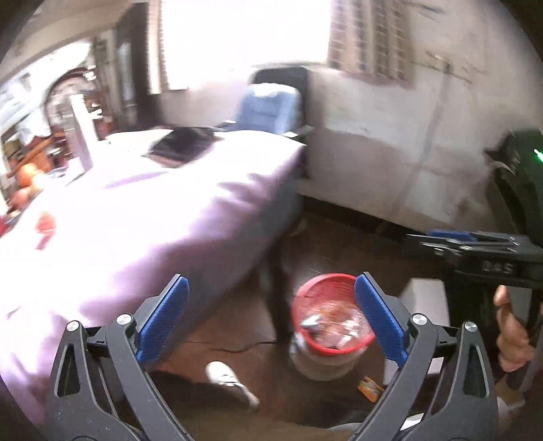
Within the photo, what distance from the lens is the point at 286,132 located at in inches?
32.08

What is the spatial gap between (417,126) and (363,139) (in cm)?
27.3

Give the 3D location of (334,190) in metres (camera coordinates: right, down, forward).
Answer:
(0.341, -0.148, 1.095)

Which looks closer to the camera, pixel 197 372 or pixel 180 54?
pixel 197 372

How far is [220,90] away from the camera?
111.2cm

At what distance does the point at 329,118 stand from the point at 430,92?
1.674 feet

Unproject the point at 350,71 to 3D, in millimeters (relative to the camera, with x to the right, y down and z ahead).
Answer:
(284, -528, 579)

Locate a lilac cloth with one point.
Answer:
[135,210]

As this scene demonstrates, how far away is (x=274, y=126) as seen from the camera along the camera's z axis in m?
0.874

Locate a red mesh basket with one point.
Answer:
(305, 300)

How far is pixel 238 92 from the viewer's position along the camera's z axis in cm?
106.1

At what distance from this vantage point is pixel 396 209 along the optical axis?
3.073ft

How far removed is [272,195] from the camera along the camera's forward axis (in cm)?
23.2

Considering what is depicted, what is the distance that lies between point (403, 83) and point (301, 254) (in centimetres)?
97.9

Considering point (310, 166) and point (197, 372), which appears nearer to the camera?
point (197, 372)

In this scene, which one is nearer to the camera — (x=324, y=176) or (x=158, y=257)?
(x=158, y=257)

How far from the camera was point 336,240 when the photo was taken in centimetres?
113.8

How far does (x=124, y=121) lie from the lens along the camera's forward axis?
1678 mm

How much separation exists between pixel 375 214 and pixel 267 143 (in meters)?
0.957

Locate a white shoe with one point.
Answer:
[231,380]

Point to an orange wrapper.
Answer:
(370,388)
